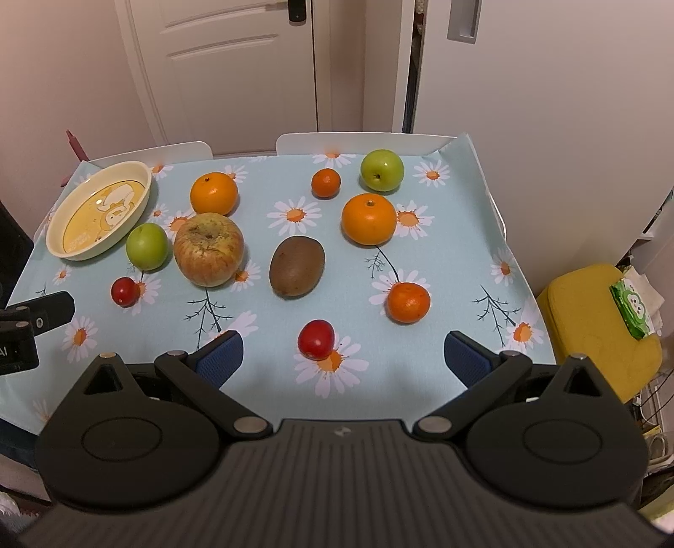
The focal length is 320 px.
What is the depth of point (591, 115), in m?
0.417
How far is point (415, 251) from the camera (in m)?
0.339
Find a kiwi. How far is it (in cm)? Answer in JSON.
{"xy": [297, 266], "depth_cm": 28.4}
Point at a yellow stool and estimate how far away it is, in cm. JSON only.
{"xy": [598, 325], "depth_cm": 61.3}
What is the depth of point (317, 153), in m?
0.445
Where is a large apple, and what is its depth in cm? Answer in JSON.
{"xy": [209, 250], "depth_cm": 26.7}
